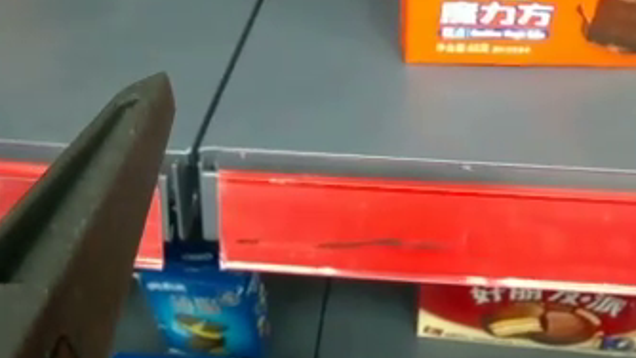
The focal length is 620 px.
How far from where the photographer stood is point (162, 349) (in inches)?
26.59

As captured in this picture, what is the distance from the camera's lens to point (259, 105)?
0.279 m

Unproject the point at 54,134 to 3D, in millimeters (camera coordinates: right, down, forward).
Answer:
(-111, -20, 273)

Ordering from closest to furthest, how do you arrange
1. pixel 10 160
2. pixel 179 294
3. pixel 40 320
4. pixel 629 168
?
1. pixel 40 320
2. pixel 629 168
3. pixel 10 160
4. pixel 179 294

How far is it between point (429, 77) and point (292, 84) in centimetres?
6.5

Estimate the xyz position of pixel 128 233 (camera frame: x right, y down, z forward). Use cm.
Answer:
(-3.0, 0.9, 10.5)

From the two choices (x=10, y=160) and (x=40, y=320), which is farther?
(x=10, y=160)

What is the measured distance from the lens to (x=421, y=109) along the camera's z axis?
27.2cm

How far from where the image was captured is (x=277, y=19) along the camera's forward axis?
330 millimetres

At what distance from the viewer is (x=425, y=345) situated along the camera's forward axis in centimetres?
68.6

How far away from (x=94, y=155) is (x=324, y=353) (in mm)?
618

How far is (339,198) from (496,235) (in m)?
0.065

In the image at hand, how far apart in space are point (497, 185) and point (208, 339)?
47.3cm

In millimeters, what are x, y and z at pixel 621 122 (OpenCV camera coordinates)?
(132, -24, 258)

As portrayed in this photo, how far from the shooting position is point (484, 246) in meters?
0.252

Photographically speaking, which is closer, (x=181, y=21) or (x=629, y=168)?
(x=629, y=168)

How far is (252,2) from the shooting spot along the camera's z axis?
1.129 feet

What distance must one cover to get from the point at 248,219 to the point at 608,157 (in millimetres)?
149

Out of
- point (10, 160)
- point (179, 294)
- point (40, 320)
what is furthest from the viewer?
point (179, 294)

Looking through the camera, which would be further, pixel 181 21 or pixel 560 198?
pixel 181 21

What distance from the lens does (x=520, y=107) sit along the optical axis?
10.62 inches

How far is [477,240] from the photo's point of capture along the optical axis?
0.251 metres

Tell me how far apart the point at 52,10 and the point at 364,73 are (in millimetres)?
183
